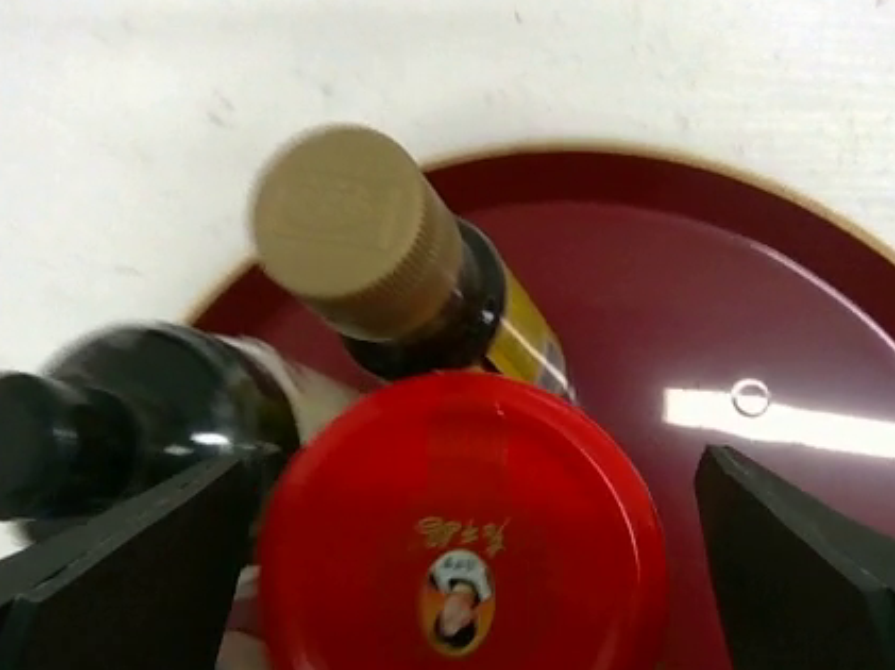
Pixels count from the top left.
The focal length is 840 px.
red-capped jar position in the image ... [456, 622]
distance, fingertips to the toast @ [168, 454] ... not in the image
